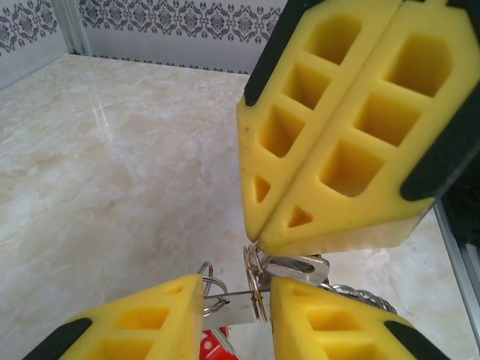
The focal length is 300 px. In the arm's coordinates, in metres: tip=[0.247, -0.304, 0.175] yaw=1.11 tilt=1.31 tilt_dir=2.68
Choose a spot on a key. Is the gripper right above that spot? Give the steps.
Key: at (229, 306)
Where the gripper would land: (237, 290)
Error right in the image ≈ -0.004 m
Error up in the image ≈ 0.003 m
Image right, in the arm's axes = (cos(yaw), sin(yaw)) = (cos(1.11), sin(1.11)) = (0.445, 0.896)
Image up, in the arm's axes = (-sin(yaw), cos(yaw)) = (-0.896, 0.445)
Move = error right × image right + error up × image up = -0.004 × (0.445, 0.896) + 0.003 × (-0.896, 0.445) = (-0.004, -0.002) m
New position = tip + move = (0.247, -0.304) + (-0.004, -0.002) = (0.243, -0.306) m
Distance to move = √((-0.004)² + (-0.002)²) = 0.004 m
Lined up (within 0.02 m)? 0.004 < 0.02, so yes
